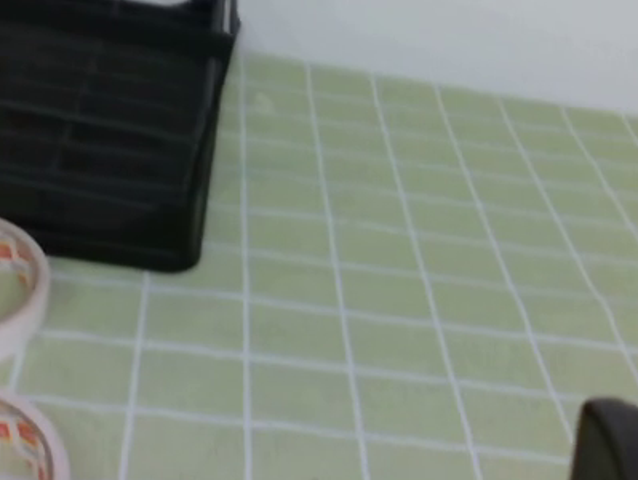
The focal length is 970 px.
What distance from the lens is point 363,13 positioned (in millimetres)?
694

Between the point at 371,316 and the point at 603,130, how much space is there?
1.060ft

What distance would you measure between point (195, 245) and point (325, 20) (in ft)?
0.920

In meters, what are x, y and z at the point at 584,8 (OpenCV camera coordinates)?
(0.189, -0.166, 0.705)

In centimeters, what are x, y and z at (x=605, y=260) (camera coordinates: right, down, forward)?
(16.6, 1.1, 57.8)

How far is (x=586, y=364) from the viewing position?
0.494 m

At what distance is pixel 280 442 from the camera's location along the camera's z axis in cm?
40.0

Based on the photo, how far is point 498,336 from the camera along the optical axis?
1.621 feet

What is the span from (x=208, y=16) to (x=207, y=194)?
19.9 centimetres

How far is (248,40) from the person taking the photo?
698 mm

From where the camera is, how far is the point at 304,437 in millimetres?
405

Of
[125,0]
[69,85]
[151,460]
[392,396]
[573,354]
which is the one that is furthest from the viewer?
[125,0]

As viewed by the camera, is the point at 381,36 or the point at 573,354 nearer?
the point at 573,354

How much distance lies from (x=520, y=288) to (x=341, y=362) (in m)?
0.132

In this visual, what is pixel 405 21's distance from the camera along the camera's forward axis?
0.701 meters

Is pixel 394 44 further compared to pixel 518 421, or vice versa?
pixel 394 44

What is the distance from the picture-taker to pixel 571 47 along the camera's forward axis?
2.370 ft

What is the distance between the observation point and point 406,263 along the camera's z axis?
1.724ft

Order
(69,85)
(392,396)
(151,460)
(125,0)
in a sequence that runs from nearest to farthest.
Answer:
(151,460) < (392,396) < (69,85) < (125,0)

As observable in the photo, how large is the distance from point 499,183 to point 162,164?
8.81 inches

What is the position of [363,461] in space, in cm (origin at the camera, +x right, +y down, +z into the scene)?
(1.8, 9.1, 40.3)

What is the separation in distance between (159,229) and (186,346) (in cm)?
6.9

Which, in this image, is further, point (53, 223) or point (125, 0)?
point (125, 0)
